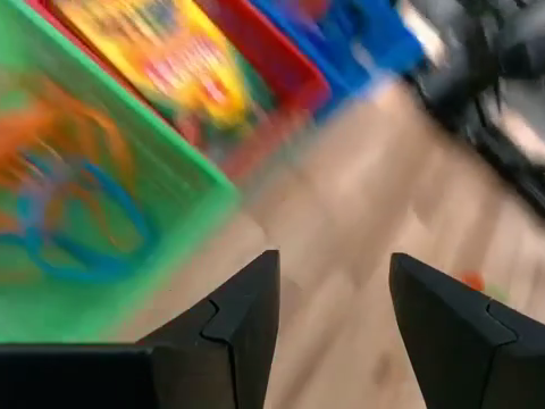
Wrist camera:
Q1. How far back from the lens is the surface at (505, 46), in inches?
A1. It's 19.4 inches away.

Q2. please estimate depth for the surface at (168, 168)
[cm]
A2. Roughly 20.1 centimeters.

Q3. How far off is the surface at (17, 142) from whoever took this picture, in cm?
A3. Somewhere near 19.4 centimeters.

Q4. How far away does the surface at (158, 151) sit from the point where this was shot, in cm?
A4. I'd estimate 19.6 centimeters.

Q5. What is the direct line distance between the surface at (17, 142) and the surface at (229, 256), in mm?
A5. I'd say 218 millimeters.

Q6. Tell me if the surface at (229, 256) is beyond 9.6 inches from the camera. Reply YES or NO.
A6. YES

